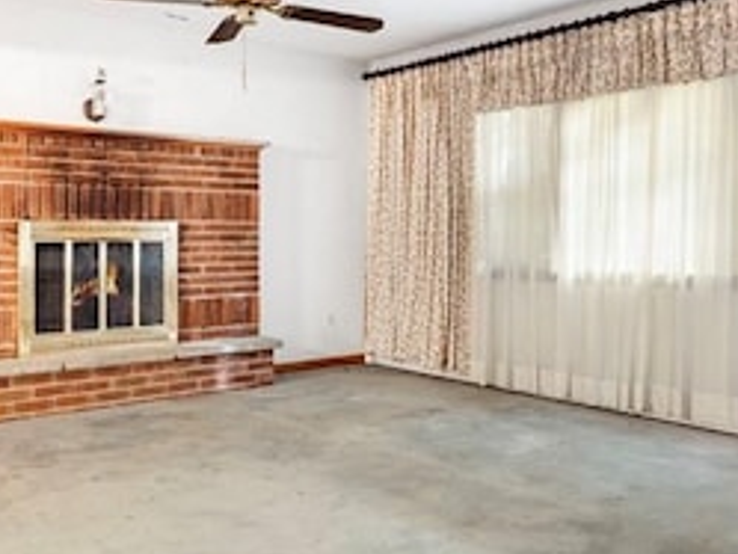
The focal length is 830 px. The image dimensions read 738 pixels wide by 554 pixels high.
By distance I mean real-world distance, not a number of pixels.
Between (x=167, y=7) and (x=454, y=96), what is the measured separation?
2.11m

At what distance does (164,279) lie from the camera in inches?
237

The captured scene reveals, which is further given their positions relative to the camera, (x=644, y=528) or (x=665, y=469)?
(x=665, y=469)

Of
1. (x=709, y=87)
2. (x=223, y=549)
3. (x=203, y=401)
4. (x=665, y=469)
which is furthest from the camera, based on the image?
(x=203, y=401)

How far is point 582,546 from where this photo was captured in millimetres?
2893

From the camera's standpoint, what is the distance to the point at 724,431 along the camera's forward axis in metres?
4.51

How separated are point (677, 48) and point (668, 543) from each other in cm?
290

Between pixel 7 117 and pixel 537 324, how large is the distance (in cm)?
371

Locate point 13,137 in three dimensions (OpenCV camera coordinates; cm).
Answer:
(-218, -88, 537)

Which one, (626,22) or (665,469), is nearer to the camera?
(665,469)

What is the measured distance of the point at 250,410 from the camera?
17.3 ft

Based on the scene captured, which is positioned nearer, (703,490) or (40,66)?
(703,490)

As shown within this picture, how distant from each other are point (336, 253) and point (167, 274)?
5.14 feet

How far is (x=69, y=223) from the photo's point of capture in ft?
18.4

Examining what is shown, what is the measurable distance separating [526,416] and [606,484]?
1396mm

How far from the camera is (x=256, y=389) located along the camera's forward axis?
5.97 m

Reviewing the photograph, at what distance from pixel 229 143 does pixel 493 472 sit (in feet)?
11.2

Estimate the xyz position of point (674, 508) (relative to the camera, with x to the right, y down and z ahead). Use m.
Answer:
(1.23, 0.92, 3.27)

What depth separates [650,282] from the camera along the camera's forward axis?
4.92 m

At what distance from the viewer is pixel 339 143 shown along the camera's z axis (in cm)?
704

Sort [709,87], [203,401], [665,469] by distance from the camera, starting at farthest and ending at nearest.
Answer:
1. [203,401]
2. [709,87]
3. [665,469]

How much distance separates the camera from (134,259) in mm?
5899

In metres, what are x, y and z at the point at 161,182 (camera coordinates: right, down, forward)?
(-1.42, -0.67, 5.95)
